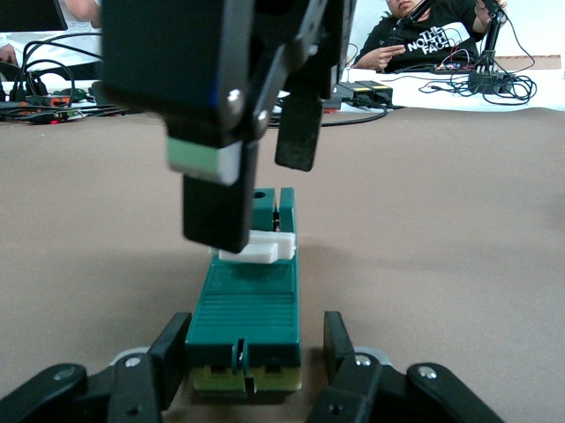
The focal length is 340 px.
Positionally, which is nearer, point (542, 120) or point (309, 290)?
point (309, 290)

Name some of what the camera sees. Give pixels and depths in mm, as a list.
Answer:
- white handle [260,248]: 149 mm
- narrow green block [250,300]: 144 mm

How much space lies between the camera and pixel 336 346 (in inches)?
4.95

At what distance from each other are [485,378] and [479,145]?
35.2 centimetres

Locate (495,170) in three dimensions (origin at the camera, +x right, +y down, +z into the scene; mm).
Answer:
(214, -46, 345)

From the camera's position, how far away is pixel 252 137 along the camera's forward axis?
10.0cm

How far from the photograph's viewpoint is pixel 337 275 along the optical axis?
0.671 ft

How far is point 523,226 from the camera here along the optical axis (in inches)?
9.73

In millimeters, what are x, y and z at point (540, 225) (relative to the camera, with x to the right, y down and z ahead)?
(188, 7, 249)

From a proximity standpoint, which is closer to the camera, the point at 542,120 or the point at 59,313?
the point at 59,313

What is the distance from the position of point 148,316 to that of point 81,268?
7.3 centimetres

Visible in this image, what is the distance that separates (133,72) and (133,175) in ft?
1.00

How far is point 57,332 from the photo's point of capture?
0.558ft

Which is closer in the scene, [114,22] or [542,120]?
[114,22]

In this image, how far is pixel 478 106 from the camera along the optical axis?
62.9 cm

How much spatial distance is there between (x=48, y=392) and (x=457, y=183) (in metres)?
0.33

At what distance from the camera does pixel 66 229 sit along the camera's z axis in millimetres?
261

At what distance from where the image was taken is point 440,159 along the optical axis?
0.38 m
